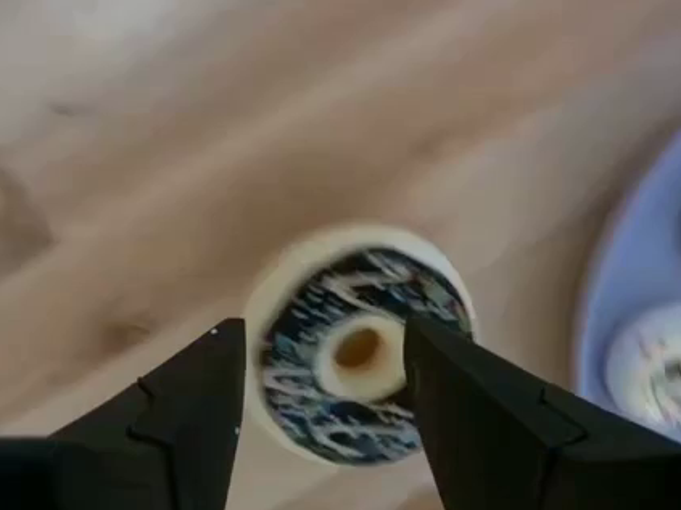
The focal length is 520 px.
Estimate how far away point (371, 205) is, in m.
0.180
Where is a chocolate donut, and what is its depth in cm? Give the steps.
Position in the image: (359, 346)
Opposite edges: (299, 452), (398, 230)
Span in pixels = sqrt((398 - 299)**2 + (452 - 230)**2) = 243 px
Real span ~ 7.9 cm
Distance from the camera = focal length * real span / span in pixels = 520 * 7.9 / 243 = 16.9 cm
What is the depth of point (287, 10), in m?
0.159
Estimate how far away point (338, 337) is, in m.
0.161
